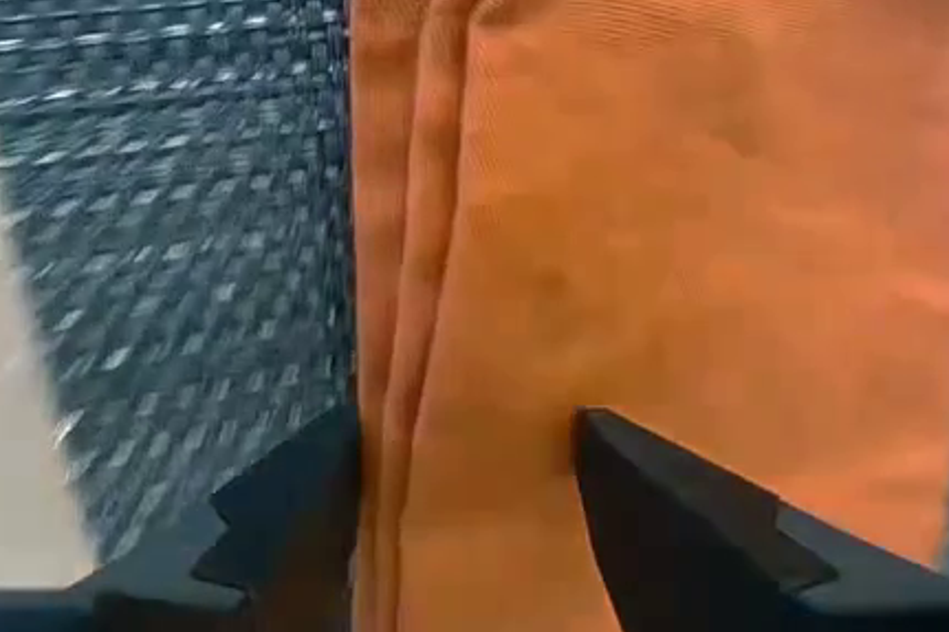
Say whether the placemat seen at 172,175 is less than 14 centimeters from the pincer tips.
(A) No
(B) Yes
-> (B) Yes
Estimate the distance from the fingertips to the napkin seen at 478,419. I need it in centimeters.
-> 0.8 centimeters
